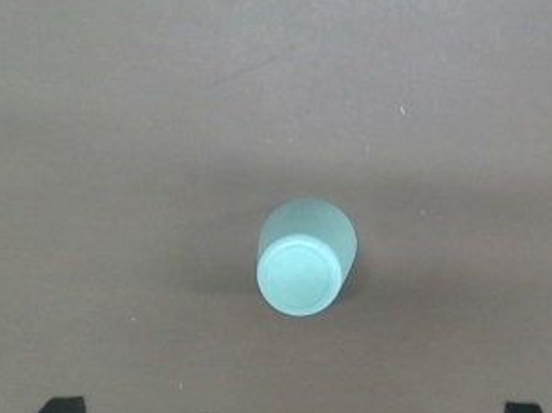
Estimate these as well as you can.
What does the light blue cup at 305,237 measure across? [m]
0.068 metres
